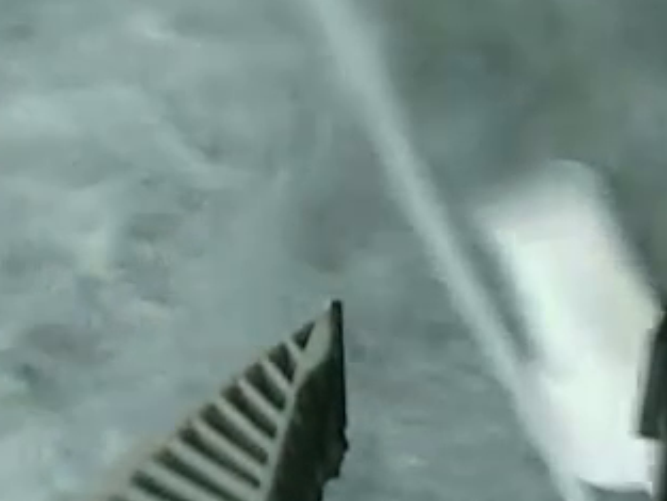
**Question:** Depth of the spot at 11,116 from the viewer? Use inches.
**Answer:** 5.6 in

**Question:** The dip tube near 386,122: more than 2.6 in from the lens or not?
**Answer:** yes

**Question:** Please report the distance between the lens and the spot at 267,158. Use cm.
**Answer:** 14.2 cm

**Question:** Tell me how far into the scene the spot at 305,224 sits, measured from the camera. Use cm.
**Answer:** 14.4 cm

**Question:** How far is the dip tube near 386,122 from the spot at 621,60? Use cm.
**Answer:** 3.5 cm

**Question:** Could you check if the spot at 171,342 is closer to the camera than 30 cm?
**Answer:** yes

